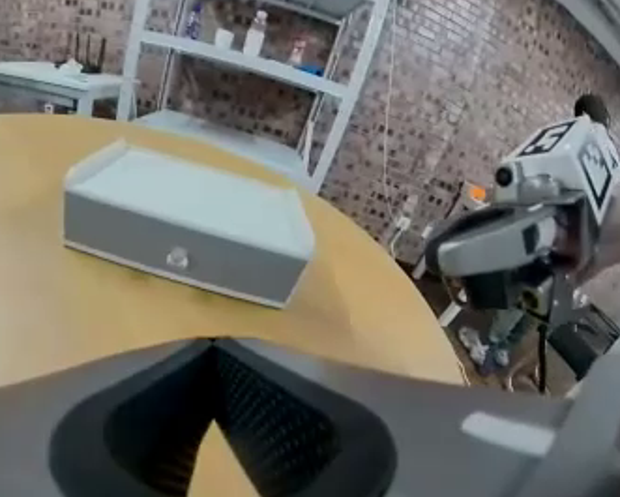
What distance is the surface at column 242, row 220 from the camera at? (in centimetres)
28.2 centimetres

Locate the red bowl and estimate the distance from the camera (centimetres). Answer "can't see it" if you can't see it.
can't see it

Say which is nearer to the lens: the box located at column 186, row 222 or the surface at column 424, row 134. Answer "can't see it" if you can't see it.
The box located at column 186, row 222

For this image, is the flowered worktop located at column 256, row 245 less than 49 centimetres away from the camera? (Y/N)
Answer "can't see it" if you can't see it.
can't see it

